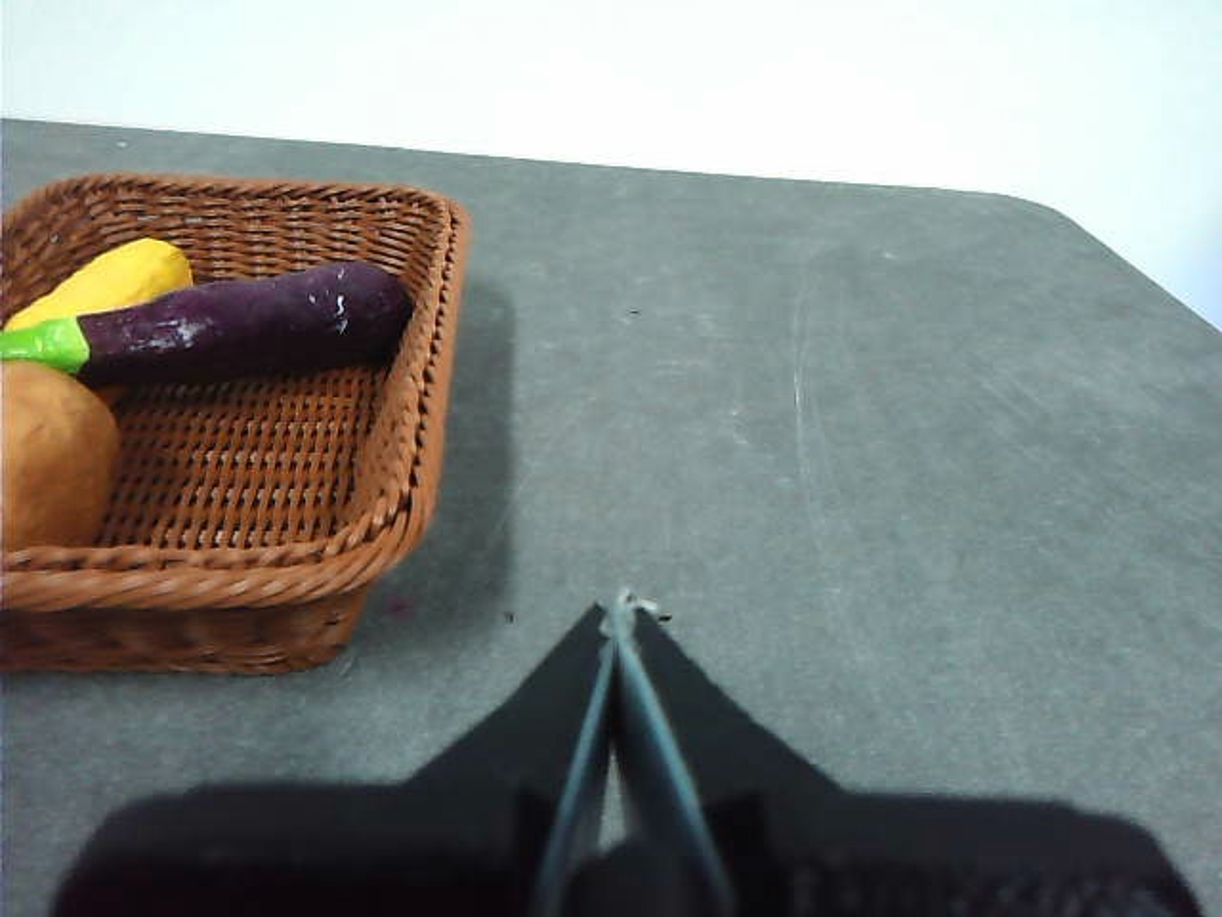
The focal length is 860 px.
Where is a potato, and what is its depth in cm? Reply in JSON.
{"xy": [62, 434], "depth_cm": 25.3}
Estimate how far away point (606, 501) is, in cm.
34.2
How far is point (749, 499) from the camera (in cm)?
35.2
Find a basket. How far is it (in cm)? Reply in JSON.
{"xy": [270, 495], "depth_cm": 31.6}
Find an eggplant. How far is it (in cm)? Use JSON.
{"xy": [340, 314], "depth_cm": 35.9}
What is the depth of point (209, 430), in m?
0.342
